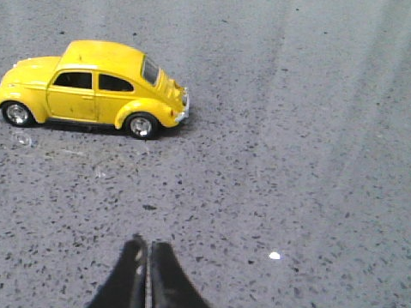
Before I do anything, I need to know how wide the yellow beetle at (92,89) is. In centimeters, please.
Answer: 4.7 cm
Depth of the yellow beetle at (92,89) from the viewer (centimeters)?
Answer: 22.2 cm
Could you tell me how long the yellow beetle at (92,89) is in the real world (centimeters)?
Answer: 10.7 cm
